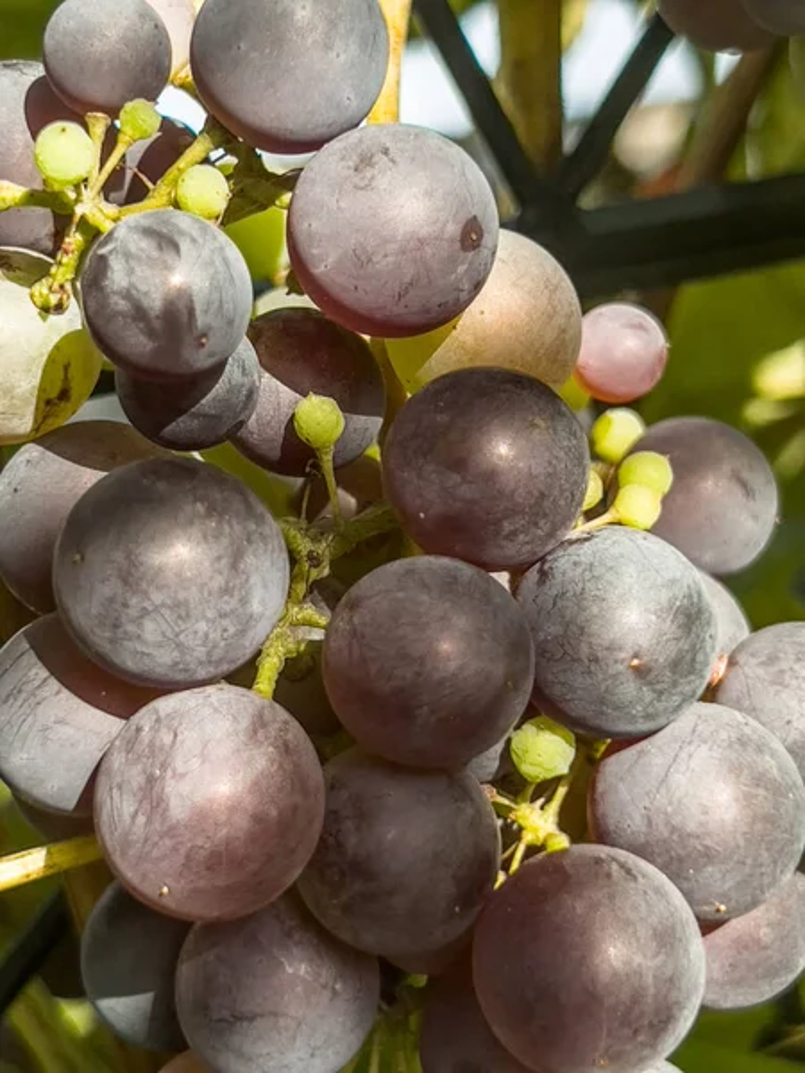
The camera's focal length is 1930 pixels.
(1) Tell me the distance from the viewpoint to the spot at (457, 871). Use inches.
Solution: 6.0
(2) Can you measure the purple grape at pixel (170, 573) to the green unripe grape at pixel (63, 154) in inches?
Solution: 1.3
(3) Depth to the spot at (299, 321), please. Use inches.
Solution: 6.6
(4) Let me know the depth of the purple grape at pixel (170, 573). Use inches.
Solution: 5.8
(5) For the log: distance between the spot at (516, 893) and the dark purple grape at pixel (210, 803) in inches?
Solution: 1.1
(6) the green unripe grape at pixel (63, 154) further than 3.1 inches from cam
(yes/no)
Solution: yes
